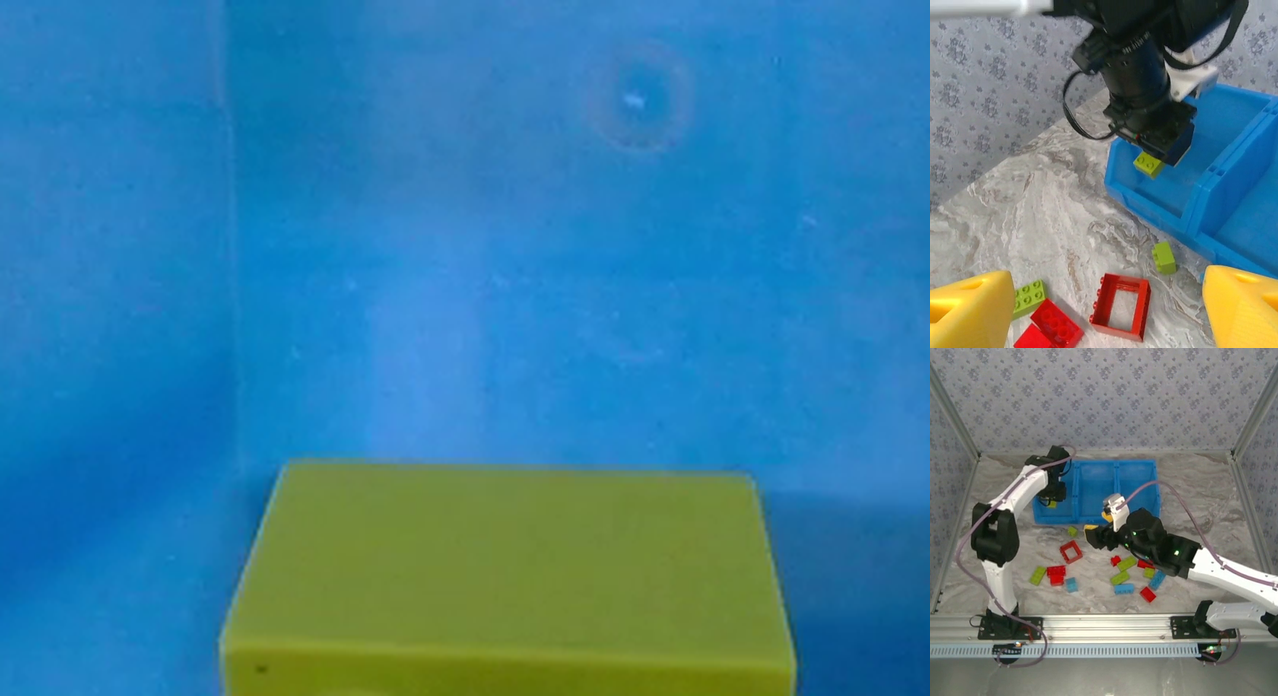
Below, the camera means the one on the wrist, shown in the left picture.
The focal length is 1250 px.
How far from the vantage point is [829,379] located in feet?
0.60

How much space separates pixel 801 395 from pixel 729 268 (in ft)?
0.07

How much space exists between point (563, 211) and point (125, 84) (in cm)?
6.5

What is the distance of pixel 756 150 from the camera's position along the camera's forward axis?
0.585 feet

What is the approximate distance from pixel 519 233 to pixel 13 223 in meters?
0.08

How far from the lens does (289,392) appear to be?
19.6 cm

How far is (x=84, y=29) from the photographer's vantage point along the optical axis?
146 millimetres

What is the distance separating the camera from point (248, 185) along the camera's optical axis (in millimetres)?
191

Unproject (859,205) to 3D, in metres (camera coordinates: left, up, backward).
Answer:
(-0.056, 0.021, -0.177)

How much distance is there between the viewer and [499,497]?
0.08m

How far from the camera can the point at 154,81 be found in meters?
0.16

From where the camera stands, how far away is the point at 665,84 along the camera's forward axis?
179mm

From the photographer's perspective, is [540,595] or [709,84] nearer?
[540,595]

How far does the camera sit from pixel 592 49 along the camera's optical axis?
0.18 metres

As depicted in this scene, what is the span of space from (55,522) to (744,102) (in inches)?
4.26

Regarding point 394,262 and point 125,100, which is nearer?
point 125,100

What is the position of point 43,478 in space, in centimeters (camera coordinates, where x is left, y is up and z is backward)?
(4.7, -1.5, -14.1)

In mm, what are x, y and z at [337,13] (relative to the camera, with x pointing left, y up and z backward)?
(19, 50, -184)

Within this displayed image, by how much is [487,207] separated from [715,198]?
0.110ft

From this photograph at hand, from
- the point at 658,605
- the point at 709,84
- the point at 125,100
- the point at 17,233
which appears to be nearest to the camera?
the point at 658,605

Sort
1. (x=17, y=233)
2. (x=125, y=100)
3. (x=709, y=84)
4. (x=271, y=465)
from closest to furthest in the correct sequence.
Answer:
(x=17, y=233)
(x=125, y=100)
(x=709, y=84)
(x=271, y=465)

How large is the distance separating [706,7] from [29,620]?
12.0 cm

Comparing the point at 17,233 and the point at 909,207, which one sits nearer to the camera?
the point at 17,233
